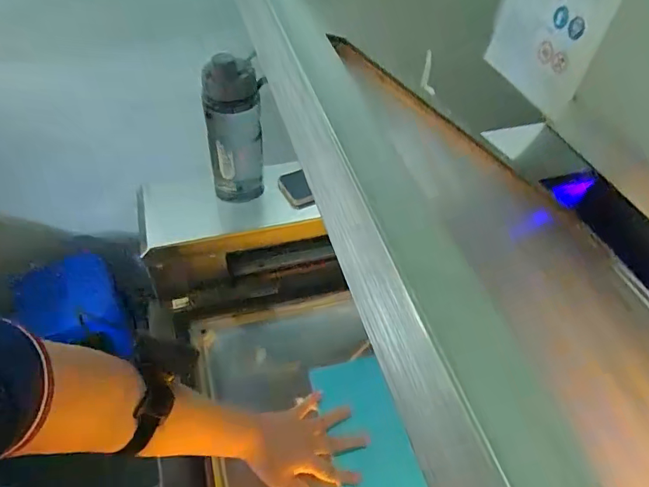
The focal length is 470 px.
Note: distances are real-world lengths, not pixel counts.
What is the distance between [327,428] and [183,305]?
315 mm

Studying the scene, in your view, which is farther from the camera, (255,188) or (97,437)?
(255,188)

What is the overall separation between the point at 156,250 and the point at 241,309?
0.175 meters

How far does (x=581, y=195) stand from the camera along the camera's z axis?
0.959 metres

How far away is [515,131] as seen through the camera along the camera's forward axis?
3.238ft

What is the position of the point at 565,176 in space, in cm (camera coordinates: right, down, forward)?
(45.7, -12.8, 91.9)

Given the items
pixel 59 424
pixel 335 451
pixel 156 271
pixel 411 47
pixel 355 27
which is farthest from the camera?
pixel 411 47

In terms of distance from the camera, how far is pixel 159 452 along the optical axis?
0.479m

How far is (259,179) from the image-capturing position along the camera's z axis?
0.818 meters

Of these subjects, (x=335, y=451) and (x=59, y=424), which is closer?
(x=59, y=424)

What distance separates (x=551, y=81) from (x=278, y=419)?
625 millimetres

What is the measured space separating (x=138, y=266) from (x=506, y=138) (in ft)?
2.527

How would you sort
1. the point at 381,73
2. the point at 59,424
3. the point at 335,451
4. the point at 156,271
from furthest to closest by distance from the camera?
the point at 156,271 > the point at 335,451 > the point at 381,73 > the point at 59,424

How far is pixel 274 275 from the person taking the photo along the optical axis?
88.5 cm

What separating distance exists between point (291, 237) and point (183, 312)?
0.225 metres

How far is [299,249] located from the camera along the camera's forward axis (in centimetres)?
86.9

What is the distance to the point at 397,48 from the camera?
0.965 meters

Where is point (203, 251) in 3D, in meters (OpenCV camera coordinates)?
(-0.202, 0.013, 0.764)

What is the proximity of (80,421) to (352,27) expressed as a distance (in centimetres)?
76.0

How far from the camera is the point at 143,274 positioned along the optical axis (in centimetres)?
75.4

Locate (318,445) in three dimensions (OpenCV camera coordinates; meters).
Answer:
(-0.009, 0.280, 0.645)

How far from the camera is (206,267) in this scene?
0.785 metres

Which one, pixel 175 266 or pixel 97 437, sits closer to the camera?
pixel 97 437
